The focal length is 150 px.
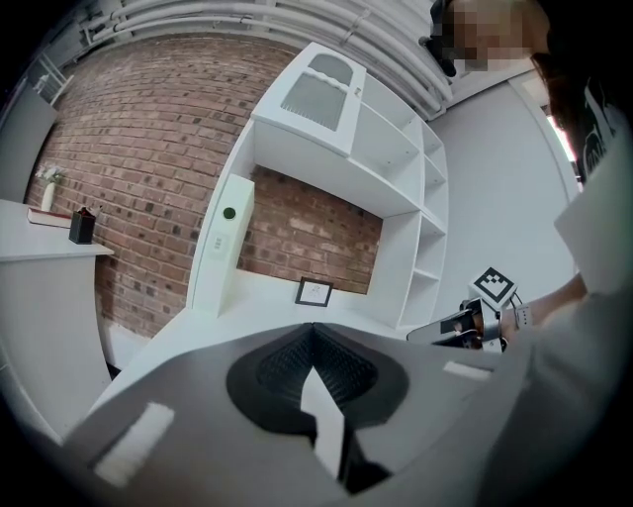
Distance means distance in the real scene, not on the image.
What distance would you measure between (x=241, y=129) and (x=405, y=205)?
84.0 cm

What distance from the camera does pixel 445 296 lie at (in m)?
0.855

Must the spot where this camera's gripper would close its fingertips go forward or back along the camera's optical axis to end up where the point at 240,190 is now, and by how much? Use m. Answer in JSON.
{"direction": "forward", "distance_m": 0.187}

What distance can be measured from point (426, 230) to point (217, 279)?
3.044 feet

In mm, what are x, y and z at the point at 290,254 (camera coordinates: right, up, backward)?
(-107, -19, -678)

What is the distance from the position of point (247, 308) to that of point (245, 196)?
308 millimetres

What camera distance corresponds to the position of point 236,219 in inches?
11.75

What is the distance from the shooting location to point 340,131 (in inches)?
15.11

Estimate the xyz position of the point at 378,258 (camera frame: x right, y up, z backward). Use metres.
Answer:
(0.335, -0.043, -0.739)

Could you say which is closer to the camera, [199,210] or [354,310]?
[199,210]

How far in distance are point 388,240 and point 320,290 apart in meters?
0.418

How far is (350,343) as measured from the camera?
75 mm

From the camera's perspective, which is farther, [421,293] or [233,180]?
[421,293]

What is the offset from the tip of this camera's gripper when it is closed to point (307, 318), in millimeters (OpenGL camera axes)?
(-30, -167, -352)

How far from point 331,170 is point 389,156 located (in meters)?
0.464

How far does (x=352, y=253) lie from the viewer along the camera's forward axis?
2.638 feet

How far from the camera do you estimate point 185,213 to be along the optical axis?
20.01 inches

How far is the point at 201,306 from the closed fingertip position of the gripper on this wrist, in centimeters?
31.1

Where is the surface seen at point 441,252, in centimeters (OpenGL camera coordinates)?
(68.2, -0.7, -65.6)

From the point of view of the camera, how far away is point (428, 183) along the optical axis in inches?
30.37

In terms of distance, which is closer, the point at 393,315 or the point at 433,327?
the point at 433,327

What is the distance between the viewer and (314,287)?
613mm

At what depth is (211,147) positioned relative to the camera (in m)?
0.524

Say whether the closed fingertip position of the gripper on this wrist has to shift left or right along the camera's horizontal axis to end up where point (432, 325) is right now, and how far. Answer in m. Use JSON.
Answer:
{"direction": "right", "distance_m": 0.178}

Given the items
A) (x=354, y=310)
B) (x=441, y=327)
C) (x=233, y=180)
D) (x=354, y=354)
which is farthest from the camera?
(x=354, y=310)

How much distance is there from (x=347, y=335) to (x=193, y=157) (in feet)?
2.760

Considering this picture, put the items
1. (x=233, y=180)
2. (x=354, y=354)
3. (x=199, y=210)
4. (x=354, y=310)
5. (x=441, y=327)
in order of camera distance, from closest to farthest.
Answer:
1. (x=354, y=354)
2. (x=441, y=327)
3. (x=233, y=180)
4. (x=199, y=210)
5. (x=354, y=310)
